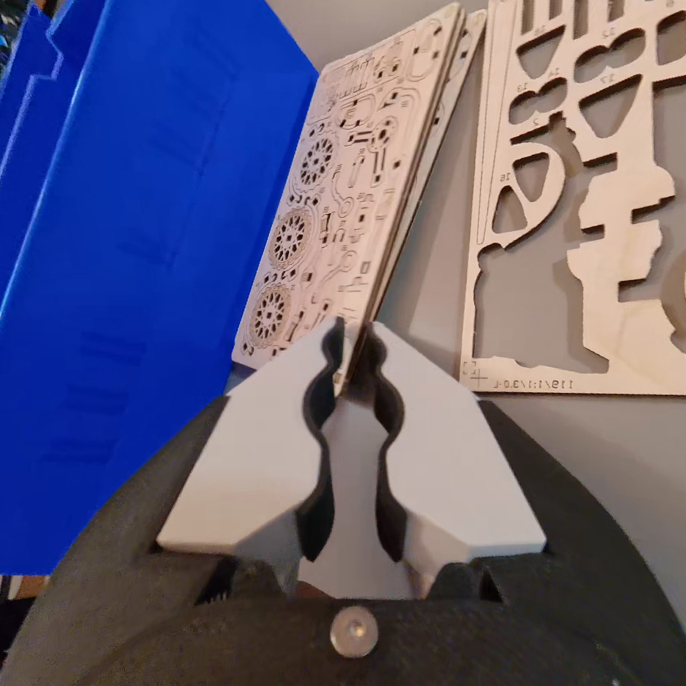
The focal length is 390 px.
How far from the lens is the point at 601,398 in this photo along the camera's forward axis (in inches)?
4.10

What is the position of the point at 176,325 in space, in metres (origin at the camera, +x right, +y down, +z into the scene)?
(-0.081, -0.007, 0.197)

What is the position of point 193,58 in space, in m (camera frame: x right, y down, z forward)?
(-0.063, -0.121, 0.179)

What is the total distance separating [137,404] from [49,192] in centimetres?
9.2

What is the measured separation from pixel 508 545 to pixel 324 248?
0.15m

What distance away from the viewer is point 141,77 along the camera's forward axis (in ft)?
0.54

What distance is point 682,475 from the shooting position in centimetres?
8.9

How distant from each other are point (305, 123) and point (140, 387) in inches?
6.51

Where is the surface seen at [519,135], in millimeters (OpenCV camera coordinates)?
(63, -73, 141)

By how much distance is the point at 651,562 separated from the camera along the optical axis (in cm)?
8.8

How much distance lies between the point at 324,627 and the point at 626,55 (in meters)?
0.17

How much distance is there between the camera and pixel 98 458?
0.18 metres

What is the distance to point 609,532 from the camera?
62 millimetres

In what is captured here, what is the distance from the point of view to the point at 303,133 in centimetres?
22.5

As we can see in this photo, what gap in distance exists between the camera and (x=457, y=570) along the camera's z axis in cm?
5.7

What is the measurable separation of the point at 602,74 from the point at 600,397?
103mm

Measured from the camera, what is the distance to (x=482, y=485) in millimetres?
72

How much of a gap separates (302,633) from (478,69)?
0.20 m
